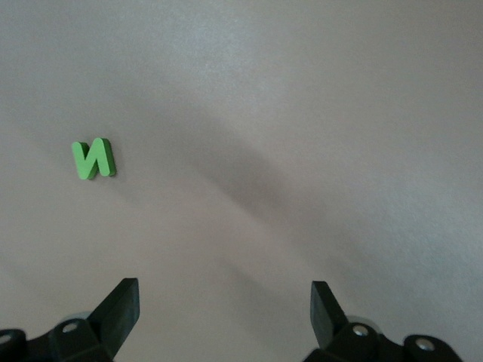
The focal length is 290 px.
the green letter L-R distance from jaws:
left by 4.5 inches
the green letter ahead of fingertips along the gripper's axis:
3.4 inches
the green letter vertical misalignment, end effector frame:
up by 3.0 inches
